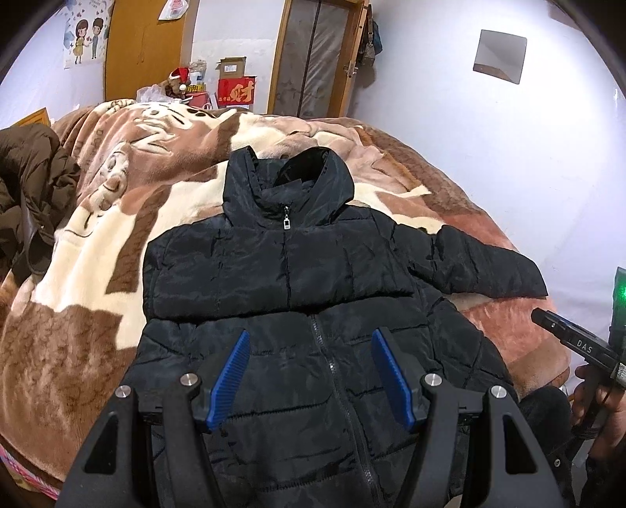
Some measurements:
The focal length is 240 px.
Q1. Along the viewing direction, how far away is pixel <135, 168>?
(A) 19 in
(B) 10 in
(C) 71 in
(D) 37 in
A1. A

Q2. Say which is nearer to the lens: the black puffer jacket seen at <297, 289> or pixel <157, 175>.
(A) pixel <157, 175>
(B) the black puffer jacket seen at <297, 289>
A2. B

Q3. Estimate the distance between the camera and pixel <234, 274>.
(A) 17 in
(B) 12 in
A3. B

Q4. For this image, determine the depth of pixel <459, 171>.
(A) 26 in
(B) 51 in
A4. B

